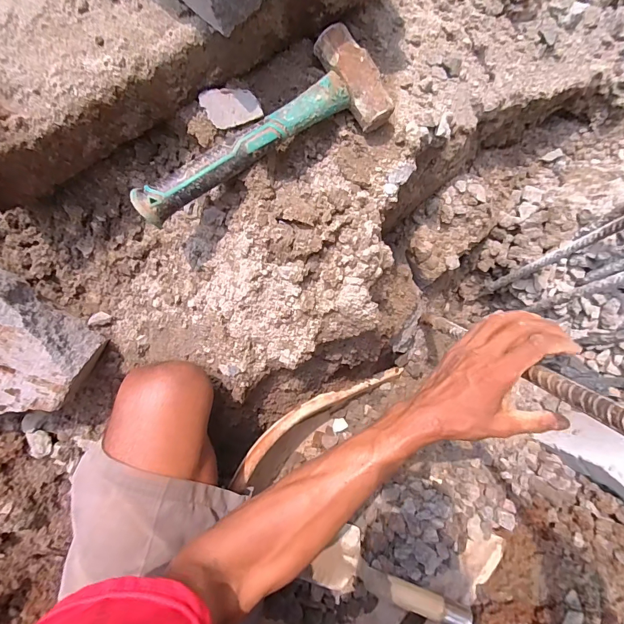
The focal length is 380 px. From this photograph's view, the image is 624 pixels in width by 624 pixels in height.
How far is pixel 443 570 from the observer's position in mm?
591

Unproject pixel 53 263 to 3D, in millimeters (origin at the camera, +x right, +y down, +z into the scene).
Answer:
(-325, -61, 471)

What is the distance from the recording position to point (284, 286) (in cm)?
43.2

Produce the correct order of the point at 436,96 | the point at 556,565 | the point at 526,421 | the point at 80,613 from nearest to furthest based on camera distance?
the point at 80,613 → the point at 526,421 → the point at 436,96 → the point at 556,565

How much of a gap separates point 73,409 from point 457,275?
63.8 cm

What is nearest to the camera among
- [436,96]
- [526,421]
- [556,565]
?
[526,421]

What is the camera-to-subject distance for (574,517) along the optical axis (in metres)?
0.606

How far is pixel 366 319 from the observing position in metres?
0.434

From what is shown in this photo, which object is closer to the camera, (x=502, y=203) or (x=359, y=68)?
(x=359, y=68)

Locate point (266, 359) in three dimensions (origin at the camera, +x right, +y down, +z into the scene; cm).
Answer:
(-5.6, 5.9, 47.1)

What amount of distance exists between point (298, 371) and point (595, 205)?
0.487 meters

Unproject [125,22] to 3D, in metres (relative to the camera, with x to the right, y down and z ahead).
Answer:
(-0.176, -0.273, 0.354)

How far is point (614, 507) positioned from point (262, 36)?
81.5 centimetres

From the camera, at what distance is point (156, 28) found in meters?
0.350

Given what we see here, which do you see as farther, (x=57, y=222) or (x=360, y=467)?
(x=57, y=222)

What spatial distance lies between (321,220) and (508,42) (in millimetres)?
355

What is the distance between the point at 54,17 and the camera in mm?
358

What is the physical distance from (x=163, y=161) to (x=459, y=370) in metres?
0.399

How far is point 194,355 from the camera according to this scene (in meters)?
0.487

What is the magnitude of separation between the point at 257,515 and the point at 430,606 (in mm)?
333

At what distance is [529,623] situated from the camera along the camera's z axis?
48.7 centimetres

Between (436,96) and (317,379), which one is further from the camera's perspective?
(317,379)

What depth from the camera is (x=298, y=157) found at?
44.6 cm
